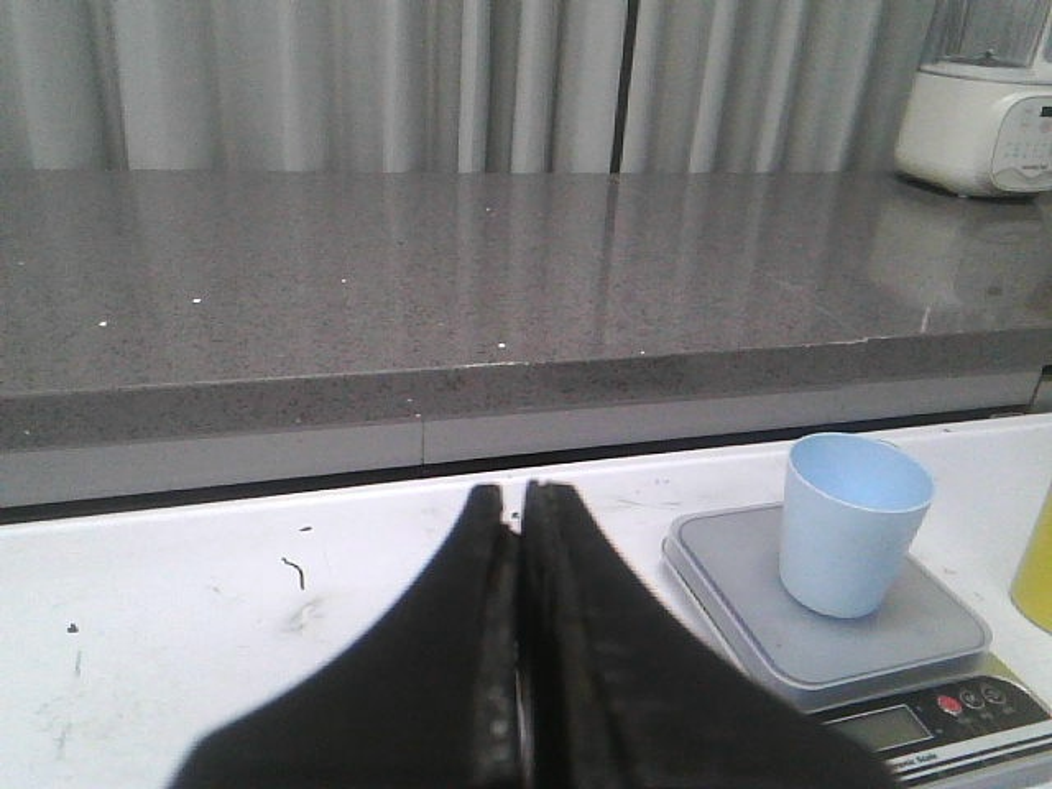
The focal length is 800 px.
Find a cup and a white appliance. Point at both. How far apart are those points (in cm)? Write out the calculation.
Cup: at (867, 533), depth ≈ 41.8 cm
White appliance: at (977, 122), depth ≈ 114.7 cm
Difference across the image ≈ 62.4 cm
Depth difference = 114.7 - 41.8 = 72.9 cm
Straight-line distance = √(difference across the image² + depth difference²) = √(62.4² + 72.9²) = 96.0 cm
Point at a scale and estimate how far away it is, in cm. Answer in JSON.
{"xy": [908, 681], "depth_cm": 43.1}
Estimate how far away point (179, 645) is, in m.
0.463
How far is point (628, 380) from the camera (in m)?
0.634
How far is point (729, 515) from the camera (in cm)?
53.8
